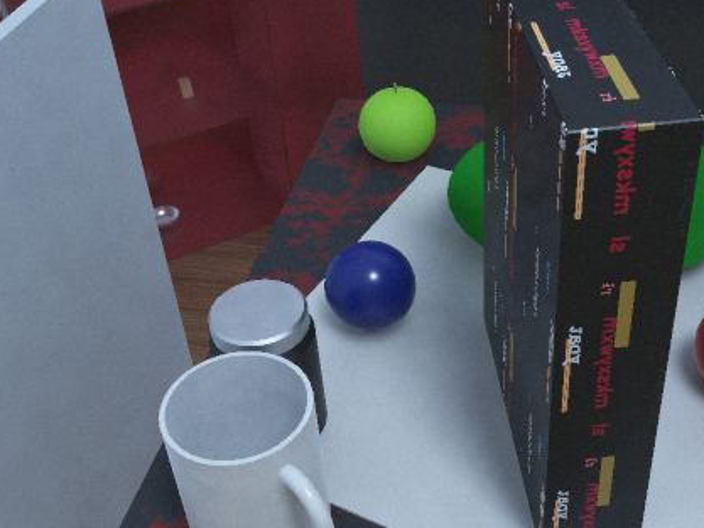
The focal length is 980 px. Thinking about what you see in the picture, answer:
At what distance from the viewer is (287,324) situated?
1.907 feet

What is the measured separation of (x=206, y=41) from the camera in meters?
2.210

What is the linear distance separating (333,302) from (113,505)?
23.10 inches

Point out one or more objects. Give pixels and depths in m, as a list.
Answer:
- ball (370,285): 0.678 m
- mug (255,491): 0.517 m

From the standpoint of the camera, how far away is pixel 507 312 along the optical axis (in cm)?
59.9

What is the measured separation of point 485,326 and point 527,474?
0.157 meters

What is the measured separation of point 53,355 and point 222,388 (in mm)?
470

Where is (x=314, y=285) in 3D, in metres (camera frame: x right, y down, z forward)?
(-0.029, 0.017, 0.773)

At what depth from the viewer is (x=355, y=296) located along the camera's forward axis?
680 millimetres

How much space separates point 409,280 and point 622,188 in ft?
0.988

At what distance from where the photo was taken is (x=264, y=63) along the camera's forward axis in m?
2.103

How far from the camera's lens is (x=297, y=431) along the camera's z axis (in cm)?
51.6

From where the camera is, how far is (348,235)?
822mm

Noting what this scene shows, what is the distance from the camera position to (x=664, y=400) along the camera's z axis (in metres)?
0.645

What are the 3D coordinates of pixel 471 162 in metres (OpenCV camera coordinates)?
(0.104, -0.088, 0.850)
